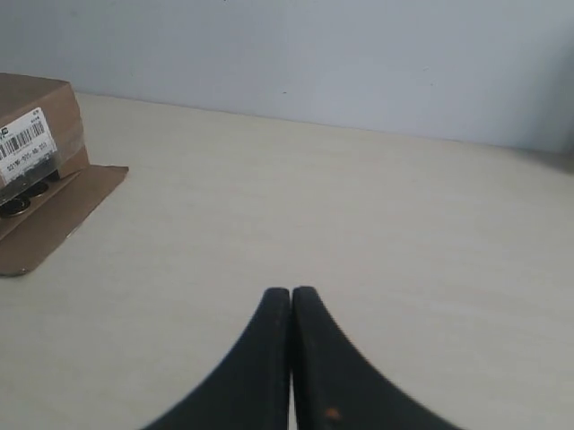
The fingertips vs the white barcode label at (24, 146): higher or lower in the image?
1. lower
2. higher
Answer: 1. lower
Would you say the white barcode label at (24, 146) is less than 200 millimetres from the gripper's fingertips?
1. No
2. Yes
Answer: 1. No
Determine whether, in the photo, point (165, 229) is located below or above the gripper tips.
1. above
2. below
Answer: 1. above
